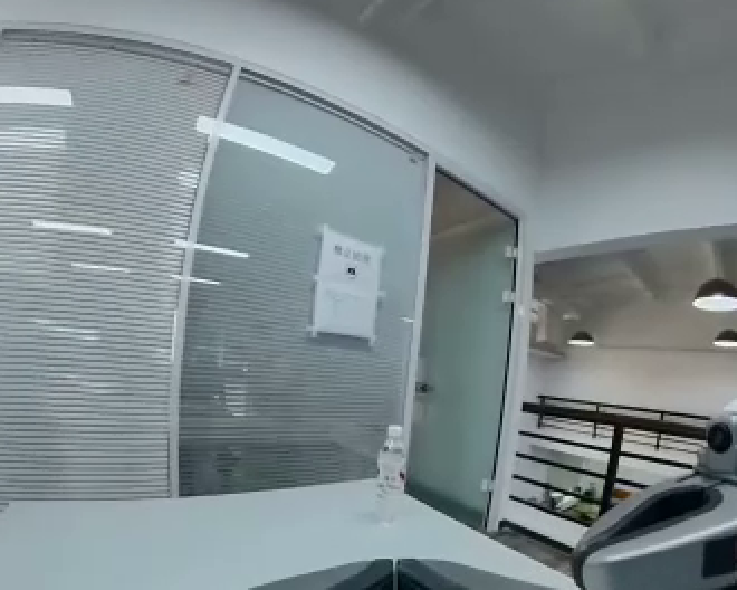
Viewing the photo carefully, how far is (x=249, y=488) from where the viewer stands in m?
1.221

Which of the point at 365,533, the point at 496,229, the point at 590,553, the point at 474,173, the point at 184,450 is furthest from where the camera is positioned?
the point at 496,229

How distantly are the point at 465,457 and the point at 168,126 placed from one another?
2.552 metres

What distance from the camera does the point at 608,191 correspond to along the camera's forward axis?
6.862 feet

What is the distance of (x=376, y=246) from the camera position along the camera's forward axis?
68.04 inches

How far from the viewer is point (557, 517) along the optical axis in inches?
75.35

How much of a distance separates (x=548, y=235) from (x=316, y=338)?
6.457ft

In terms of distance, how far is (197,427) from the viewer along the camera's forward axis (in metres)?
1.172

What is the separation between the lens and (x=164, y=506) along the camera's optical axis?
61.3cm

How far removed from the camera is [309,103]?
164.7cm

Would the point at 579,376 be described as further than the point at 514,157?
Yes

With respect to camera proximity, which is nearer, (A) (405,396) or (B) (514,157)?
(A) (405,396)

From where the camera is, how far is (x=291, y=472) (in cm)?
132.8

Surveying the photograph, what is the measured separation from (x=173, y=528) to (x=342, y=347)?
43.10 inches

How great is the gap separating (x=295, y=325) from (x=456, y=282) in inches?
51.51

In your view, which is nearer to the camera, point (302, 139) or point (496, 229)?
point (302, 139)

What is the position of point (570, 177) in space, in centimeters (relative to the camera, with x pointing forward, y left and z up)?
(238.7, -150.3, 97.6)

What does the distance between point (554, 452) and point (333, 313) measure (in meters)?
2.248

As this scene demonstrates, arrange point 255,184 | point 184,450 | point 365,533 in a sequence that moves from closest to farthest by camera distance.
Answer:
1. point 365,533
2. point 184,450
3. point 255,184

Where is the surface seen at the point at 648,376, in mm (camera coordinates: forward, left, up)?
(3622, -3814, -886)

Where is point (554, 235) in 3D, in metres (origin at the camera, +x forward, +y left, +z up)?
(2.391, -1.380, 0.505)

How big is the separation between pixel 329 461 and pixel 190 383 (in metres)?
0.711

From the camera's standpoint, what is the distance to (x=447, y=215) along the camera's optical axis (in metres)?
2.258
